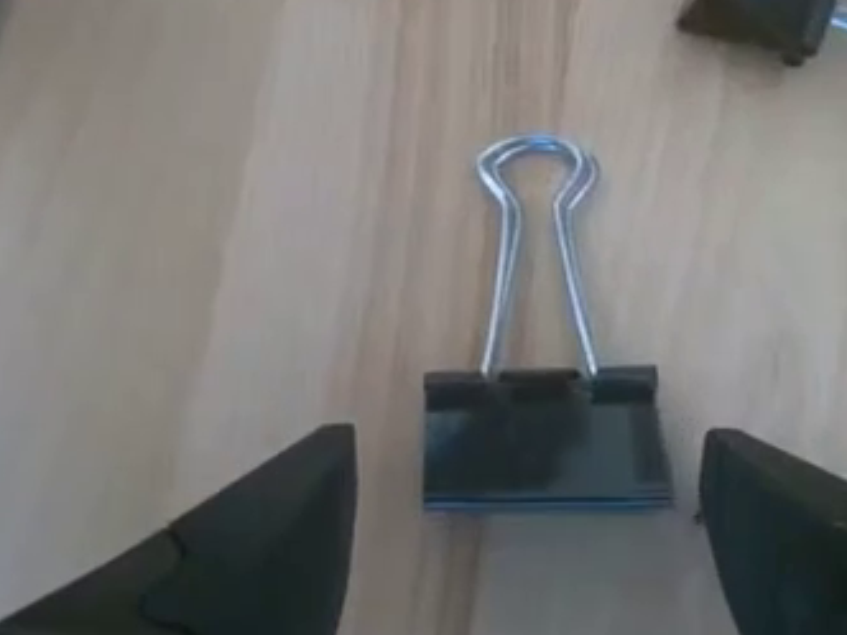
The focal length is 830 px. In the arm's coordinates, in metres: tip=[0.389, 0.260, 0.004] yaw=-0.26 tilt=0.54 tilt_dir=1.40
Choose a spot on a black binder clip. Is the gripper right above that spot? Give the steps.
Black binder clip: at (547, 439)
Going straight down, the gripper lands at: (542, 477)
Gap right in the picture ≈ 0.001 m
Gap up in the picture ≈ 0.005 m
Picture right, in the arm's axes = (cos(yaw), sin(yaw)) = (cos(-0.26), sin(-0.26)) = (0.966, -0.257)
Picture up, in the arm's axes = (-sin(yaw), cos(yaw)) = (0.257, 0.966)
Move = gap right * picture right + gap up * picture up = 0.001 * (0.966, -0.257) + 0.005 * (0.257, 0.966) = (0.002, 0.005) m
Target = tip + move = (0.389, 0.260) + (0.002, 0.005) = (0.391, 0.265) m
Length of the move = sqrt(0.002^2 + 0.005^2) = 0.005 m
Lined up (within 0.02 m)? 0.005 < 0.02, so yes
